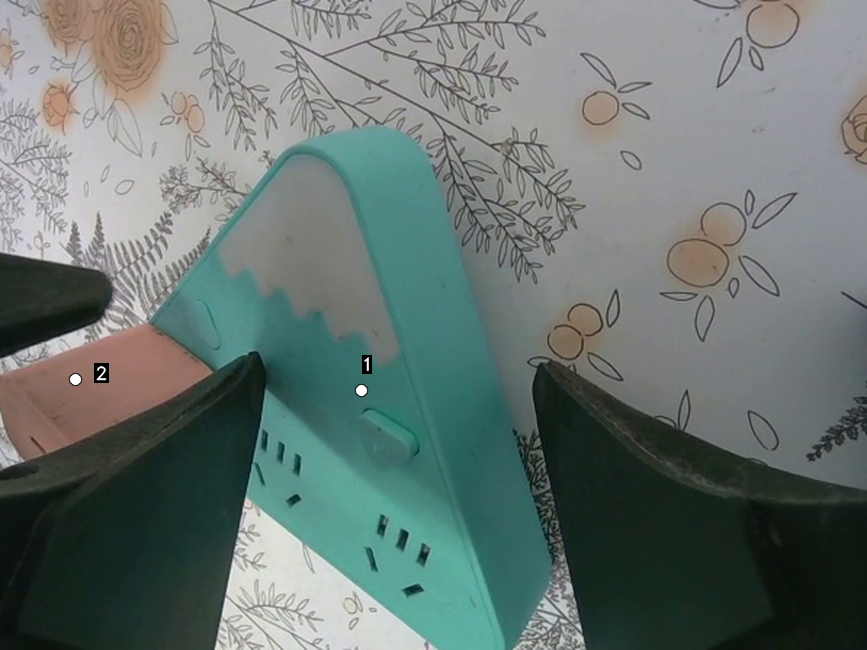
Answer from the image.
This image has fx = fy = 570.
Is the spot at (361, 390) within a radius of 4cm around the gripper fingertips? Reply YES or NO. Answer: YES
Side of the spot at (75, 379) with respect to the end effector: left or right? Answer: left
